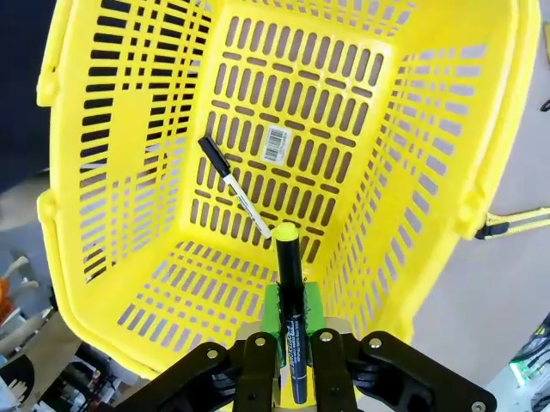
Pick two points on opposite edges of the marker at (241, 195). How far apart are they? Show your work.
Physical size ≈ 13.7 cm
Opposite edges: (203, 137), (269, 237)
Size in the image = √((269 - 203)² + (237 - 137)²) = 120 px
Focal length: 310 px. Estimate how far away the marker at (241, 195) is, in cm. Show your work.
Depth = focal length · physical size / size in the image = 310 · 13.7 / 120 = 35.4 cm
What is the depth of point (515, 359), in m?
0.52
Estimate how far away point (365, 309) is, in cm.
21.2
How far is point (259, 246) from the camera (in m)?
0.38
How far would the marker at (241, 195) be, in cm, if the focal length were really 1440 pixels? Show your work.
Depth = focal length · physical size / size in the image = 1440 · 13.7 / 120 = 164.4 cm
